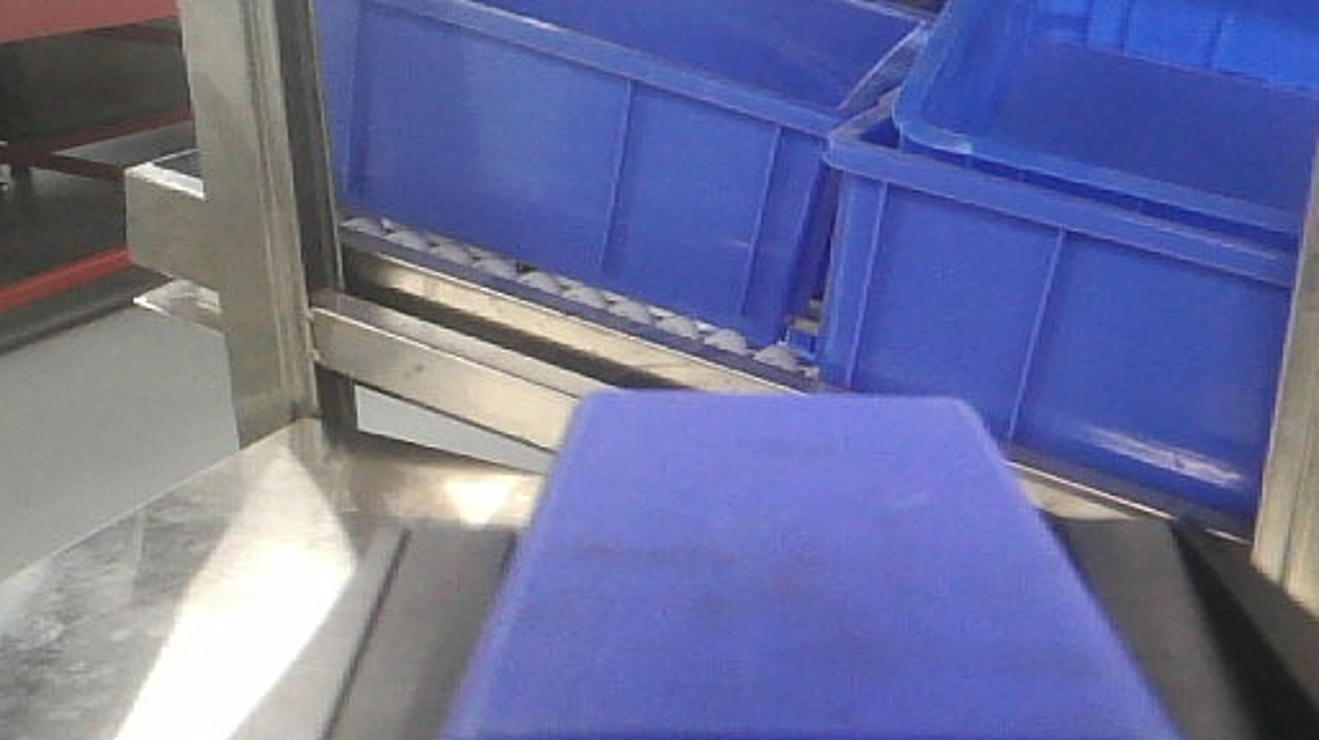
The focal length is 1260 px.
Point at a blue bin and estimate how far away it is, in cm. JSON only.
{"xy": [798, 677], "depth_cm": 7.3}
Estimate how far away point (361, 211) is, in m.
0.881
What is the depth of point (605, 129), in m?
0.809
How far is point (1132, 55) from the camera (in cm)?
94.3
